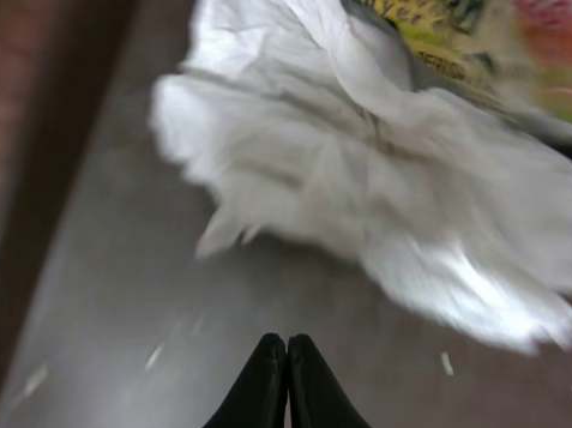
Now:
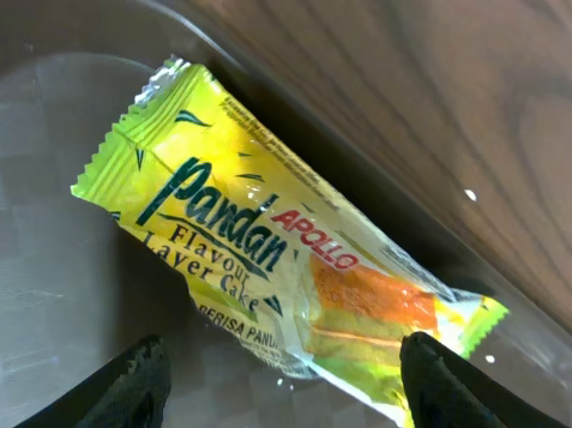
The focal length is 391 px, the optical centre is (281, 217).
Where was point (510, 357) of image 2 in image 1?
out of view
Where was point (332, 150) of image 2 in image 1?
out of view
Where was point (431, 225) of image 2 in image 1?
out of view
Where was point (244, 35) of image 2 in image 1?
out of view
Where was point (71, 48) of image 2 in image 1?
out of view
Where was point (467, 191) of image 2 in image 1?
out of view
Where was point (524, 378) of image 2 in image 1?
out of view
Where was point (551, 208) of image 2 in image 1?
out of view
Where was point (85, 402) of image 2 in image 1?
on the gripper
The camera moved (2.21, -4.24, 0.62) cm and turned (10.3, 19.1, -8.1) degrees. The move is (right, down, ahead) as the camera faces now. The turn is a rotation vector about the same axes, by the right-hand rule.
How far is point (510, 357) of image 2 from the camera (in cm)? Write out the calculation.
Match in image 1: out of view, so can't triangulate
Depth by eye ≈ 16.4 cm
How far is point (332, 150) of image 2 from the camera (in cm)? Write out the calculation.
Match in image 1: out of view, so can't triangulate
Depth by eye ≈ 13.0 cm
